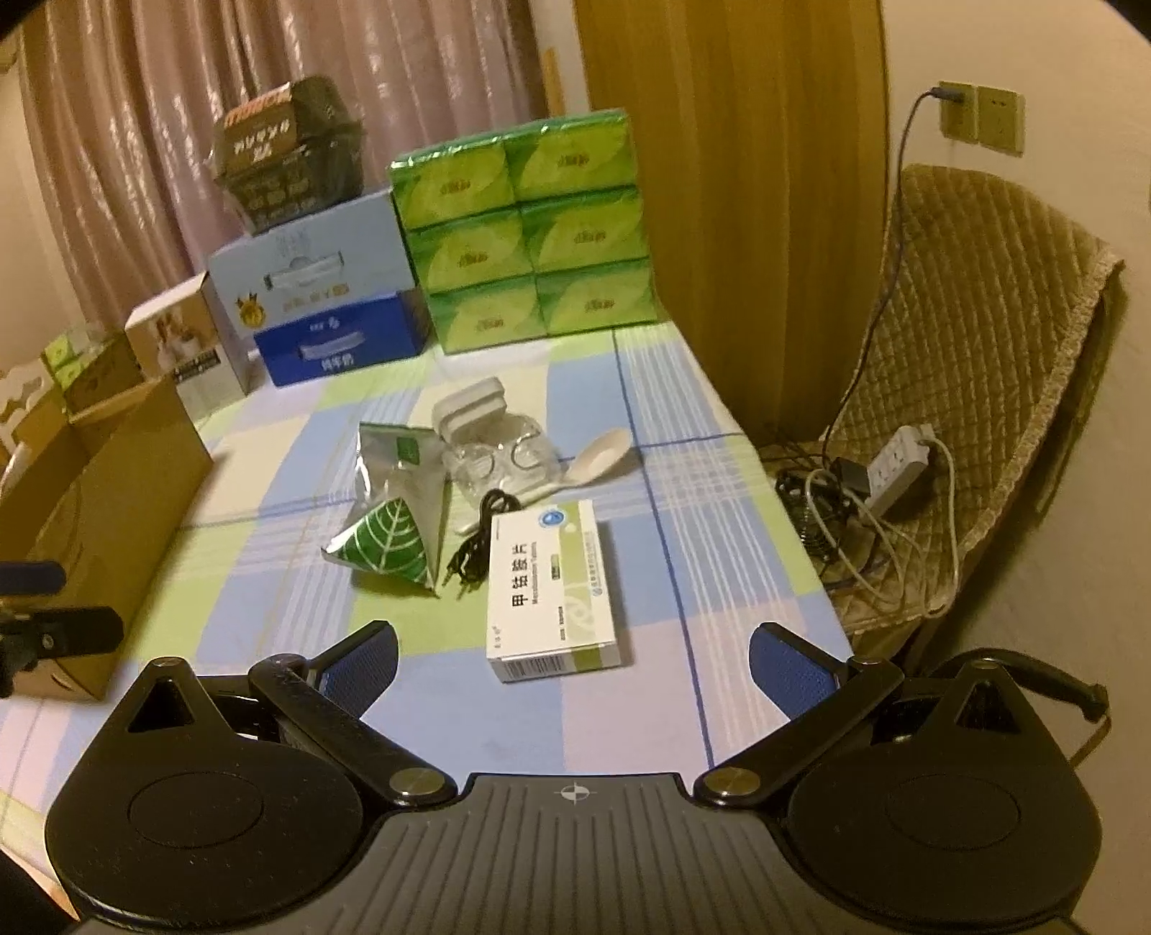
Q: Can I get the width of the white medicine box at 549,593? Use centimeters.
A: 7 centimeters.
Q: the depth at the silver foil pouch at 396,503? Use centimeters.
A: 37 centimeters.
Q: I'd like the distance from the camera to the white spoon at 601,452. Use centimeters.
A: 43 centimeters.
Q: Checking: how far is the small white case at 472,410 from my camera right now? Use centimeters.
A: 44 centimeters.
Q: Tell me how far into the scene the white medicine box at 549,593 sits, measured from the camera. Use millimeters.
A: 312 millimeters.
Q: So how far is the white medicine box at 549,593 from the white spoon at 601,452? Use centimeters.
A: 15 centimeters.
